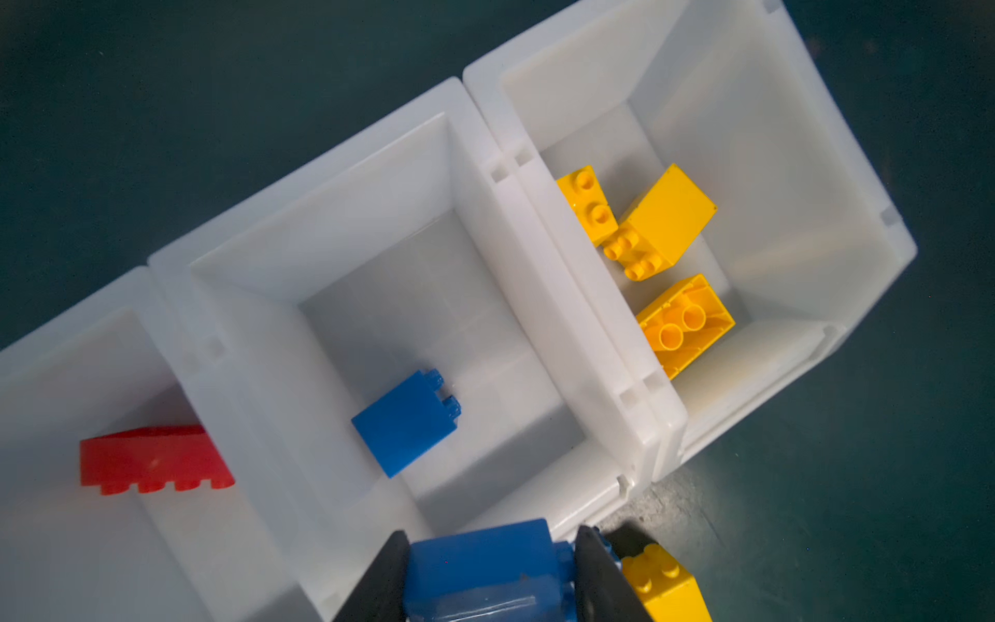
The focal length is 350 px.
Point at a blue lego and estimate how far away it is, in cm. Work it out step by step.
Position in the image: (480, 571)
Endpoints: (407, 570), (575, 570)
Span in the image = 575 - 407 = 168 px
Real span ≈ 3.8 cm
Depth = focal length × real span / span in the image = 350 × 3.8 / 168 = 7.9 cm
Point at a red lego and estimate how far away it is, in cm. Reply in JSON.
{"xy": [151, 457], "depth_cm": 16.1}
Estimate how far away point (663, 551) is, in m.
0.20
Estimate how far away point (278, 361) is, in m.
0.14
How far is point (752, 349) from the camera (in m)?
0.19
